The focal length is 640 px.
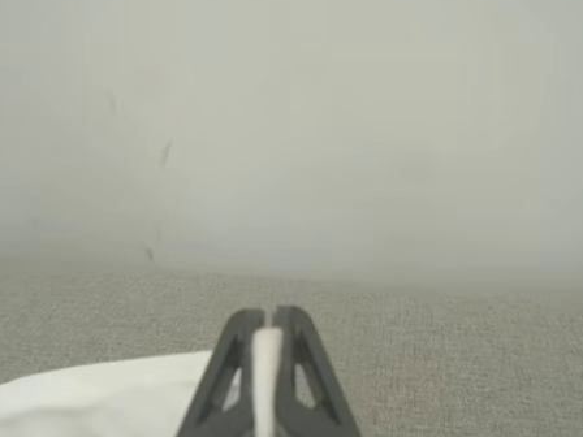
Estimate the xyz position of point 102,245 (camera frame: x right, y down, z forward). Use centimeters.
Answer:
(-14.5, 2.1, 49.4)

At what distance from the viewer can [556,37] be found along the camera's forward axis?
371 millimetres

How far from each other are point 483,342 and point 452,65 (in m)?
0.184

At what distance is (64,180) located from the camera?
47.1 centimetres

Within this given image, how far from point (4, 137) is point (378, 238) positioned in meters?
0.272

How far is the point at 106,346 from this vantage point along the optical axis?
28.5cm

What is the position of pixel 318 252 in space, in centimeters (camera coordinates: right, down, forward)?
(2.0, 2.5, 46.5)

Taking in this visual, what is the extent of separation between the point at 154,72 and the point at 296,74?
0.091m

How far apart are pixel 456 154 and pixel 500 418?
21.8 centimetres

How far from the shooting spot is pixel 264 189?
447 millimetres

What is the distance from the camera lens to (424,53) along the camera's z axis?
0.388 metres

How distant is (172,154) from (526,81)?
229 millimetres

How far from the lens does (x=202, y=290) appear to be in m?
0.330

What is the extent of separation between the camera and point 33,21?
418 mm

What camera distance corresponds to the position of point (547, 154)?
1.320ft

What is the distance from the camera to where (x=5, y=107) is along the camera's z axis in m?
0.451

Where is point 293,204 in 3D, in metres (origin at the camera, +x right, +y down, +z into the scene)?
(0.002, -0.009, 0.450)
